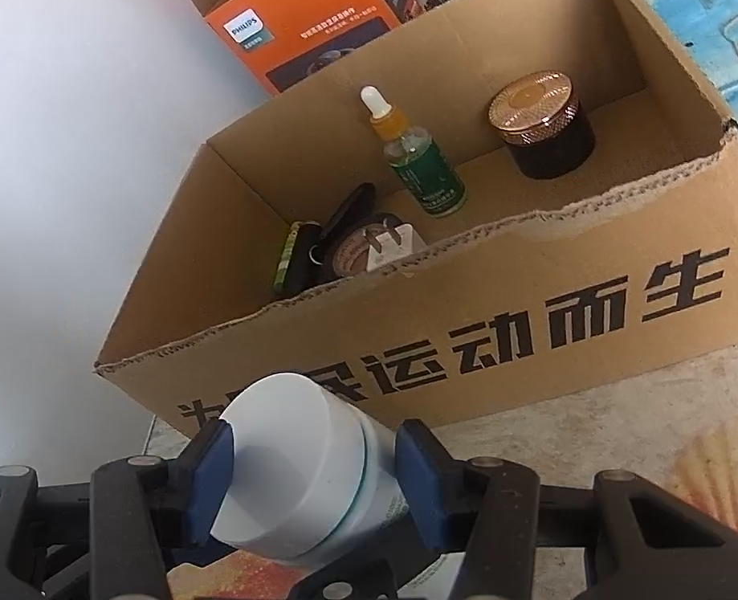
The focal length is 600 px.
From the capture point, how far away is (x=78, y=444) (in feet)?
3.000

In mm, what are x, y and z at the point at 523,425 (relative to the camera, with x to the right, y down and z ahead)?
(72, 58, 268)

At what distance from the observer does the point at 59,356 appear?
3.048 feet

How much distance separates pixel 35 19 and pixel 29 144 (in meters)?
0.309

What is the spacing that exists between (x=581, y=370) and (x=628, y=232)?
82 millimetres

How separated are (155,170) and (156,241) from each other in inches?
37.38

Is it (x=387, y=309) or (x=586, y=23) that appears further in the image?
(x=586, y=23)

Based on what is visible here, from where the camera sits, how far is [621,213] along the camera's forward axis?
0.178 meters

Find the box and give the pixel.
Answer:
(543, 317)

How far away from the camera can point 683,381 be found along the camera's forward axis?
0.233 metres

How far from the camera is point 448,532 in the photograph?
0.315 ft

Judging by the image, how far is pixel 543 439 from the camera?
258 mm

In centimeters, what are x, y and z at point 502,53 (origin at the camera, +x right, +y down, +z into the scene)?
(8.8, -15.8, 35.7)

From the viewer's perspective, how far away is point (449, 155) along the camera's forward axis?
0.421 meters

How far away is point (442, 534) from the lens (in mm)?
96

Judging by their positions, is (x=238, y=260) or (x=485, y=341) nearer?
(x=485, y=341)

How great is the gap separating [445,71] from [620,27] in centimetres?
12.1

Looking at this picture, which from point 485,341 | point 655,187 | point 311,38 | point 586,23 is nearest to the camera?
point 655,187
